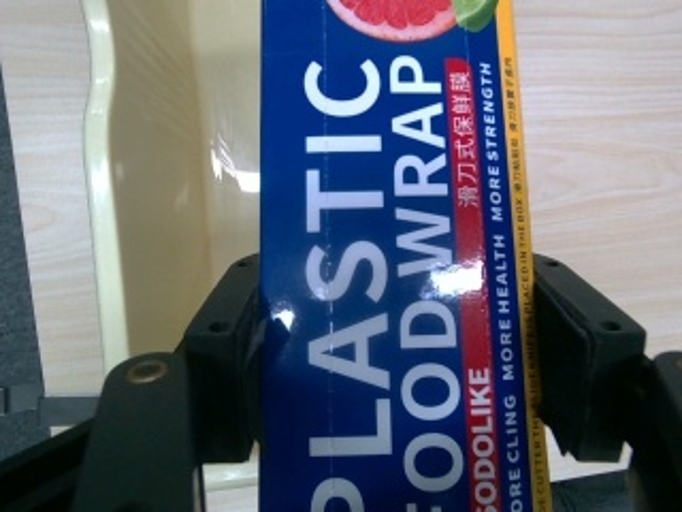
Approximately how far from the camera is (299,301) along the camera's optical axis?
0.086 meters

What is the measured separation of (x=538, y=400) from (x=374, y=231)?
0.141 feet

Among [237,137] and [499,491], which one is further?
[237,137]

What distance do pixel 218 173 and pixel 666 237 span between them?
1.184ft

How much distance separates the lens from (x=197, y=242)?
11.82 inches

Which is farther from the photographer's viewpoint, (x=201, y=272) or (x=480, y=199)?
(x=201, y=272)

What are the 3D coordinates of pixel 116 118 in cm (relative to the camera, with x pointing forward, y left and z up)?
(19.1, 9.2, 5.6)

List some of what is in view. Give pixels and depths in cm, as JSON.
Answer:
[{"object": "box", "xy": [388, 286], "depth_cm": 8.6}]

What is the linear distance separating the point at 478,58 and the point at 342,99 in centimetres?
2.9

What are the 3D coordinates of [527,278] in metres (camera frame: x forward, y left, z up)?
(0.088, -0.036, -0.004)

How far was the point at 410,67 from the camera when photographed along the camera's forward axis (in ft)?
0.305

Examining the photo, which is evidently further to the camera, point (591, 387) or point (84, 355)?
point (84, 355)

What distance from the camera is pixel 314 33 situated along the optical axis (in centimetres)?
9.4

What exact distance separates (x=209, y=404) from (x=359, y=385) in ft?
0.085

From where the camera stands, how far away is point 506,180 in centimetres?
9.0

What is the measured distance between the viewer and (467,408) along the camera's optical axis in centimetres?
8.3

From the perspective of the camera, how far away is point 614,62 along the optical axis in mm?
361

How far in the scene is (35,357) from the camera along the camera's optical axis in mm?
953
